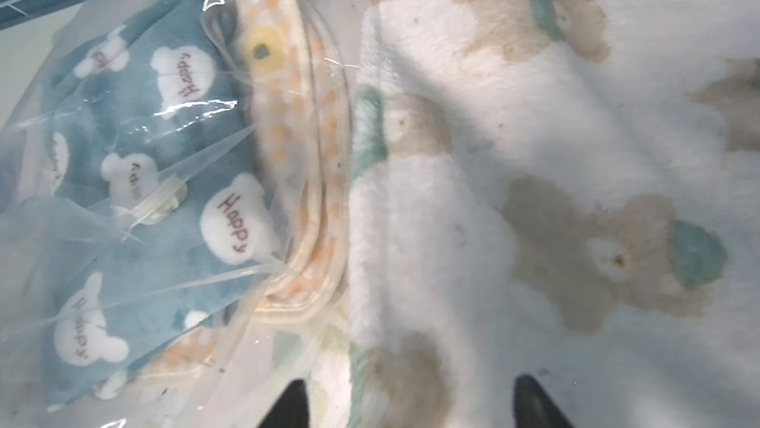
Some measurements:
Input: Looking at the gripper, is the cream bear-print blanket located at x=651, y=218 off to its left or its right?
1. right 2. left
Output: 1
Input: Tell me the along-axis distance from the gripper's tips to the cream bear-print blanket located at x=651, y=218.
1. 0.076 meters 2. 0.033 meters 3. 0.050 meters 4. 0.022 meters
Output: 1
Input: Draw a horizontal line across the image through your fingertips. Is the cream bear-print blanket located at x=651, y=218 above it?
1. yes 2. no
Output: 1
